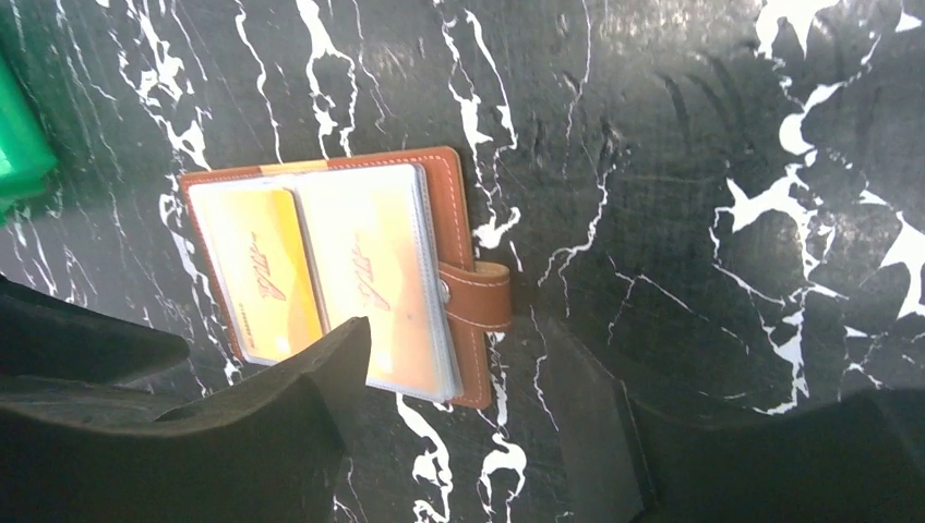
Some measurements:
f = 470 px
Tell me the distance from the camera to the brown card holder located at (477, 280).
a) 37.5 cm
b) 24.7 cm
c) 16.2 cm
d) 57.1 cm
c

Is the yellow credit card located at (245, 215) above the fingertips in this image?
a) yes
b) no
a

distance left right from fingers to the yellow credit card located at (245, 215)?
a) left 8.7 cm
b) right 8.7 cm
a

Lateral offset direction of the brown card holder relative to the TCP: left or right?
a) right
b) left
a

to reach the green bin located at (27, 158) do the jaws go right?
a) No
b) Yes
a

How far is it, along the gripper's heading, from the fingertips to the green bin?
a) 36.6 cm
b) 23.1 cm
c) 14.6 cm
c

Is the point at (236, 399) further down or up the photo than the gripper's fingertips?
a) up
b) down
b

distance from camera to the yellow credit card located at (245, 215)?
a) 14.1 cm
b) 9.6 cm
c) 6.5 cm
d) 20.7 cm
d

